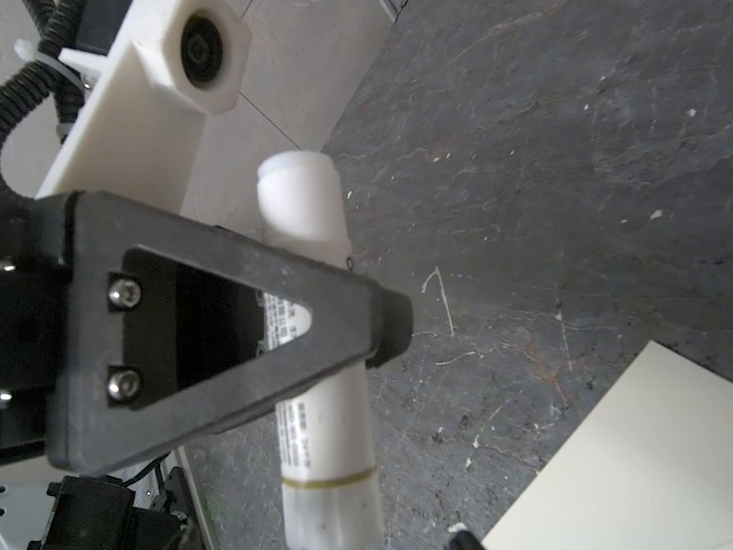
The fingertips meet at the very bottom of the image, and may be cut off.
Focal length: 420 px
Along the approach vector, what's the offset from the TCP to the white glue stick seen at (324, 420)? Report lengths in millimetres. About 16 millimetres.
